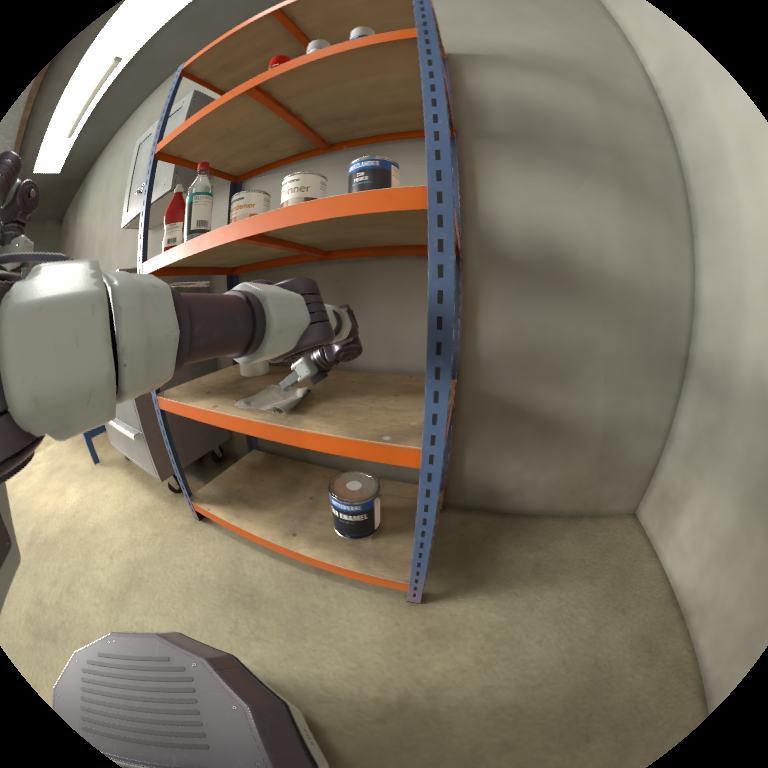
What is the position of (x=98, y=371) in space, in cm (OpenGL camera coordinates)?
(-14.4, 0.6, -8.9)

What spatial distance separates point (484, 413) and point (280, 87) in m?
1.13

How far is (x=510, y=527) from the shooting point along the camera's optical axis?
0.87 m

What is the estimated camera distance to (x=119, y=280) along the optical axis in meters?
0.10

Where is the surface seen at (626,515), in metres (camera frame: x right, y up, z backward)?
(1.032, -0.559, -0.779)

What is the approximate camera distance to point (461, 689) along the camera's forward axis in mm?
343

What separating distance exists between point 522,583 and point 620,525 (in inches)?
21.52

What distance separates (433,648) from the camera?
468mm

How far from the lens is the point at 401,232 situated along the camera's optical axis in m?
0.62

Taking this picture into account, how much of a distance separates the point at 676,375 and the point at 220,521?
1697 mm

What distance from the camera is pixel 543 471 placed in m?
0.86

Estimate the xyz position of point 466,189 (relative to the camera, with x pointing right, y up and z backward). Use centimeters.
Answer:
(24.9, 58.8, -68.0)

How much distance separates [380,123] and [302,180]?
0.43m

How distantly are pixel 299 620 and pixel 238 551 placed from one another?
0.35 m

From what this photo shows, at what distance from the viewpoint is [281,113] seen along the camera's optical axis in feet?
1.57

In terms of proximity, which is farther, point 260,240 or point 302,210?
point 260,240

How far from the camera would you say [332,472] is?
1.09 meters

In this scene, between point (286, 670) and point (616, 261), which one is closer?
point (286, 670)

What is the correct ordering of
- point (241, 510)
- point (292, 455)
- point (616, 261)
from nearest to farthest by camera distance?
point (616, 261) < point (241, 510) < point (292, 455)

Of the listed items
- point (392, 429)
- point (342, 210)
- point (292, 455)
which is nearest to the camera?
point (342, 210)

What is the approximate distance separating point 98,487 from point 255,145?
5.696 feet

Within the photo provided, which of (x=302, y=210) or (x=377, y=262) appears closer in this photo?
(x=302, y=210)

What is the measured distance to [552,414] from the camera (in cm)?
80.0
